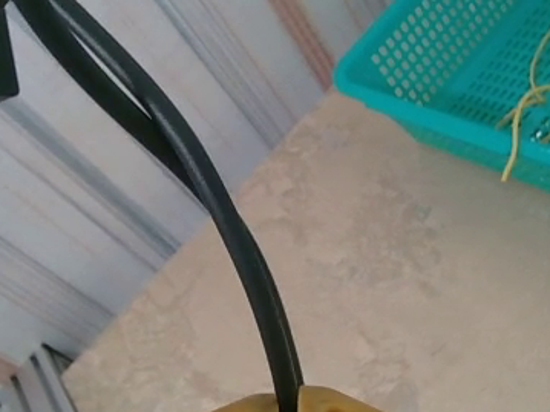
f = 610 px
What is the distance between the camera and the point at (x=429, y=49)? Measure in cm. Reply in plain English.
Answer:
The range from the camera to the point at (x=429, y=49) is 57cm.
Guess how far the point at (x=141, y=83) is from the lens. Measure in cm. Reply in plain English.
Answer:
The camera sees the point at (x=141, y=83) at a depth of 8cm.
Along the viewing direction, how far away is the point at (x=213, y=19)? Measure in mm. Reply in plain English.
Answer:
Relative to the camera, the point at (x=213, y=19) sits at a depth of 665mm.
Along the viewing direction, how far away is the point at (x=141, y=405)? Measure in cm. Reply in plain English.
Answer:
The point at (x=141, y=405) is at a depth of 57cm.
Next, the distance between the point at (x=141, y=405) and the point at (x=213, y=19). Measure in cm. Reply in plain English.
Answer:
The point at (x=141, y=405) and the point at (x=213, y=19) are 41cm apart.
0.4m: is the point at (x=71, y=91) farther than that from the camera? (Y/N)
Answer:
Y
